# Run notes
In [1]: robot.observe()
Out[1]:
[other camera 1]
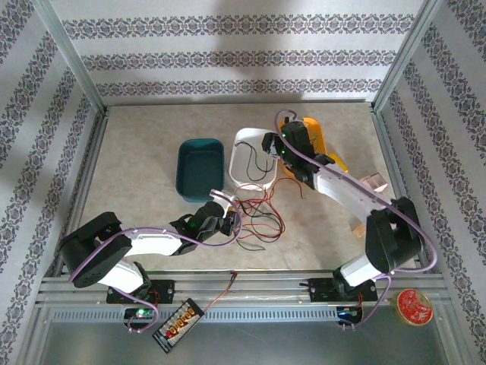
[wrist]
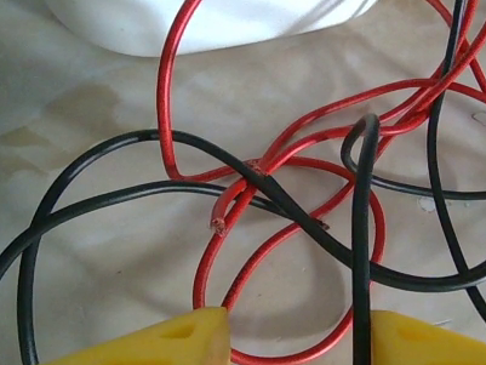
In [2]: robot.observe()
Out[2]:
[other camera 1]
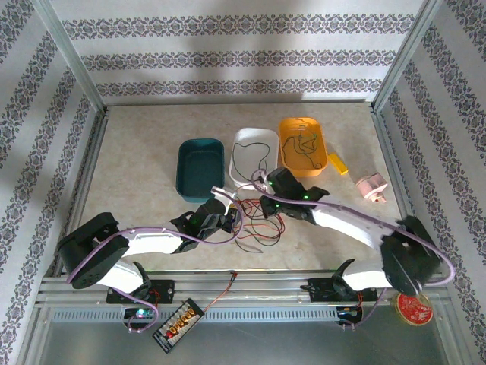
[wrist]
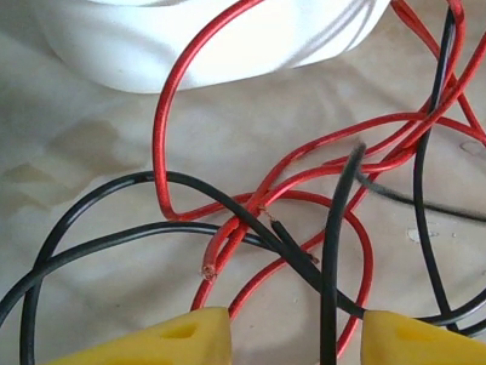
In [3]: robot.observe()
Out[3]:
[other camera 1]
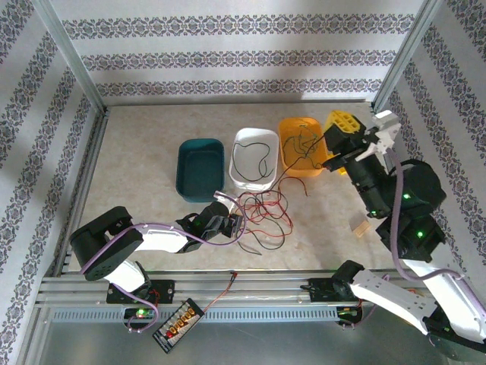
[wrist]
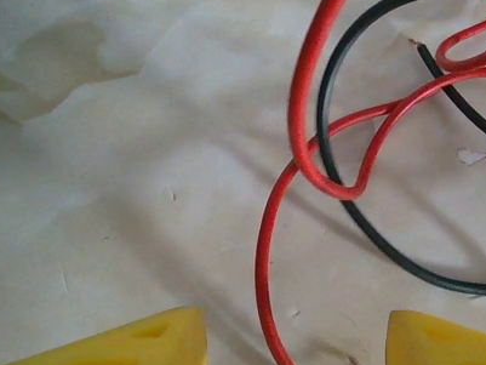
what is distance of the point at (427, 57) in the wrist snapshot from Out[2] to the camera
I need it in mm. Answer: It's 216 mm away.
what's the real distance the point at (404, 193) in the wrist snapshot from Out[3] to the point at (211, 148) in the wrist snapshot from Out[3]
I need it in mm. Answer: Somewhere around 57 mm.
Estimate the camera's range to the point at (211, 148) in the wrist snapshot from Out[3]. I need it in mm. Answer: Roughly 136 mm from the viewpoint.
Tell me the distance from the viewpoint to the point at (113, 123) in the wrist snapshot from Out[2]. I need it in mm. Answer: About 182 mm from the camera.
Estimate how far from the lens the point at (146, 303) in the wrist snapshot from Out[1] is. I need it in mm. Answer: Depth: 144 mm.
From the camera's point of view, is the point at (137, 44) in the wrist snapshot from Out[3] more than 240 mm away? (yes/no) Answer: No.
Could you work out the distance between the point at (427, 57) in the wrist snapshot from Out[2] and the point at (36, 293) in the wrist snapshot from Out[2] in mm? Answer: Around 187 mm.
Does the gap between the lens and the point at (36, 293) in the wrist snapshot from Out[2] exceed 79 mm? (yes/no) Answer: Yes.
